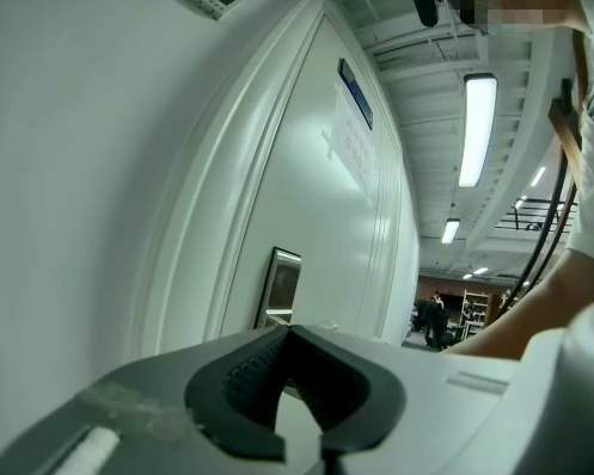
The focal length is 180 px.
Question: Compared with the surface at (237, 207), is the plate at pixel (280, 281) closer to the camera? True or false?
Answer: False

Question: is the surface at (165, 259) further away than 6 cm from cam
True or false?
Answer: True

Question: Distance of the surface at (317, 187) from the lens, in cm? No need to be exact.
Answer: Roughly 37 cm.

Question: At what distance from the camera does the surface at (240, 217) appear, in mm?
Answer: The surface at (240, 217) sits about 230 mm away.

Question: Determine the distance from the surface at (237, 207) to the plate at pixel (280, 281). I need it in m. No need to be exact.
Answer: I get 0.14 m.

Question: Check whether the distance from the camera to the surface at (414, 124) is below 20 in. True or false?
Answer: False

